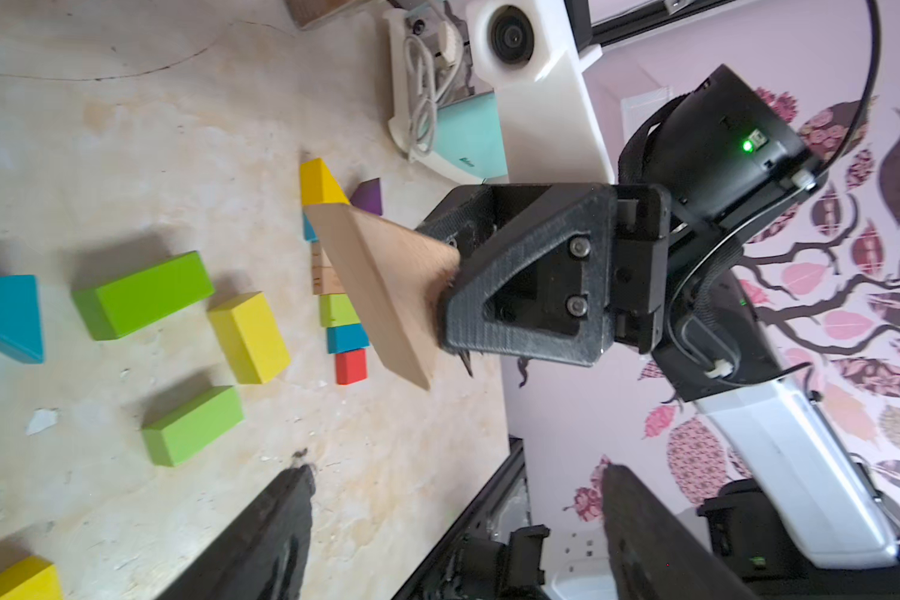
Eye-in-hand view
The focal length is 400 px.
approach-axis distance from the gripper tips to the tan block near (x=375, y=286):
3 cm.
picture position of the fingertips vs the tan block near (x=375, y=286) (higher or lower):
Lower.
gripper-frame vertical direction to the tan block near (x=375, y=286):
Up.
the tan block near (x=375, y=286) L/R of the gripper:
Left.
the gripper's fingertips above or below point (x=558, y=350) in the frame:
Below.
